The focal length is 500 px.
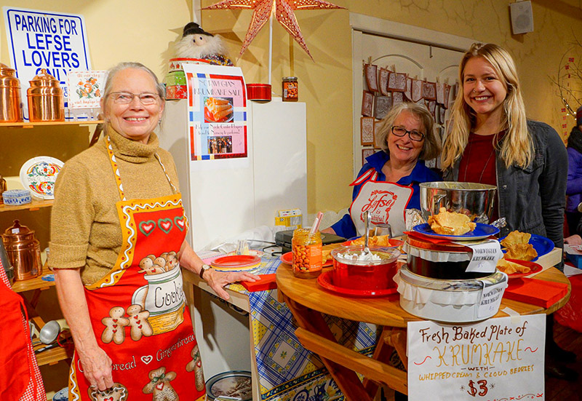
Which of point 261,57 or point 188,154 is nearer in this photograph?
point 188,154

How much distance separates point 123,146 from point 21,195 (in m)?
0.61

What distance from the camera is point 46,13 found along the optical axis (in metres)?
2.25

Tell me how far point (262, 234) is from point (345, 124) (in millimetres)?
1363

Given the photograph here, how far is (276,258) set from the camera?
7.59 feet

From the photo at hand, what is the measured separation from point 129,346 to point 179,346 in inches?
7.9

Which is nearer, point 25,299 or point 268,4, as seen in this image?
point 25,299

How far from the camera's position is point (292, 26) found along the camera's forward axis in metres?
2.77

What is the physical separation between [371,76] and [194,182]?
1938 millimetres

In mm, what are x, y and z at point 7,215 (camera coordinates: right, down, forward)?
(-1287, 66, 2258)

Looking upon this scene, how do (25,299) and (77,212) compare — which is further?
(25,299)

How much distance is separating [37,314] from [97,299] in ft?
2.65

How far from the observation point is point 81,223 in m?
1.58

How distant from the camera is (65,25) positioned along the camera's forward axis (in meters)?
2.30

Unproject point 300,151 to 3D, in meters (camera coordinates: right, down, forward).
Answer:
(0.05, -0.28, 2.83)

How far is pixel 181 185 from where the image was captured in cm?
245

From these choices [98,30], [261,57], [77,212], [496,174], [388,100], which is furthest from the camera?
[388,100]

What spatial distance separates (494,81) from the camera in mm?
2037

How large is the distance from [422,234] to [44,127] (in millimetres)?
1885

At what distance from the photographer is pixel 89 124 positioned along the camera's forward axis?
216 cm

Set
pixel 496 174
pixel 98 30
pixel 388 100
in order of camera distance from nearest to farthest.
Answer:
pixel 496 174 → pixel 98 30 → pixel 388 100

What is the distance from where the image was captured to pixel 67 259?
155 cm

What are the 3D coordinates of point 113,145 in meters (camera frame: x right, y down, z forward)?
(-0.62, -0.19, 1.74)
